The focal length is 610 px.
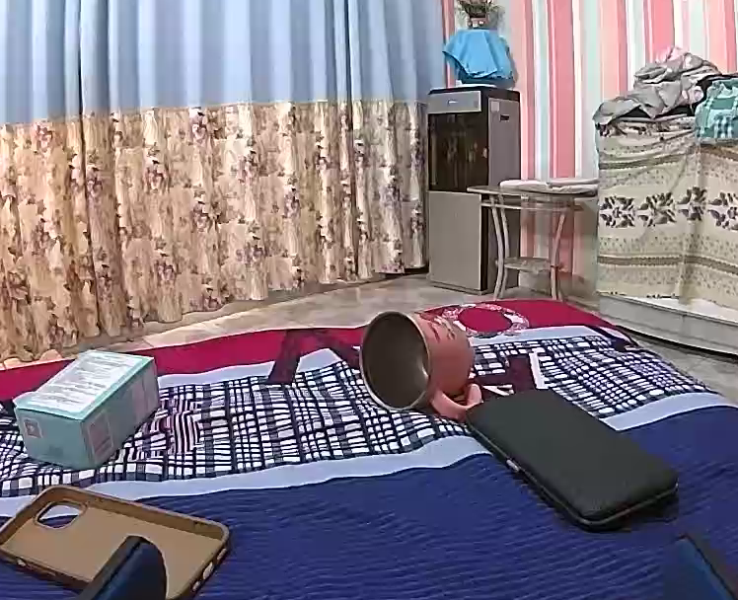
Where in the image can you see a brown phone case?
(110, 544)

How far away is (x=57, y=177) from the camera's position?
2.169m

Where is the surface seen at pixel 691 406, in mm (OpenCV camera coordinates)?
(257, 80, 433)

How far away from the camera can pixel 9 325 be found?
2125 millimetres

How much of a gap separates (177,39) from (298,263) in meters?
1.226

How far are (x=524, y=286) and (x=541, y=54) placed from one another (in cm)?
119.0

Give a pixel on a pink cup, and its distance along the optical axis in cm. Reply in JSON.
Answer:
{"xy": [416, 361], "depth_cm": 47.0}

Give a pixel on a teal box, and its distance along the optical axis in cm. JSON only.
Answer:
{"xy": [88, 406], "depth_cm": 40.6}

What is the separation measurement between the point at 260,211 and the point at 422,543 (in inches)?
102.59

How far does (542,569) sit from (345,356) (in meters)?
0.309

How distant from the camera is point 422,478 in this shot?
15.11 inches

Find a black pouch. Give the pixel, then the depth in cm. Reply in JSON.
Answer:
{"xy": [571, 460], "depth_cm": 36.3}

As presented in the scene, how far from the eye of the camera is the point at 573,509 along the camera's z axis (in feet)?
1.049

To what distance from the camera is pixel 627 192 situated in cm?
212.2

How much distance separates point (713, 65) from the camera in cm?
199.6

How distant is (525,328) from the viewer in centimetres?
60.7

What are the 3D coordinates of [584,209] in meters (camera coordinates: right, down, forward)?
(0.966, -0.426, 2.627)

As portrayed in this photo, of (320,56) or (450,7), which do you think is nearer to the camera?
(320,56)

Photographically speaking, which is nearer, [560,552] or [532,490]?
[560,552]

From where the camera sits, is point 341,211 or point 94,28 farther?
point 341,211

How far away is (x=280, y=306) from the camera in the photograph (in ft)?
9.385
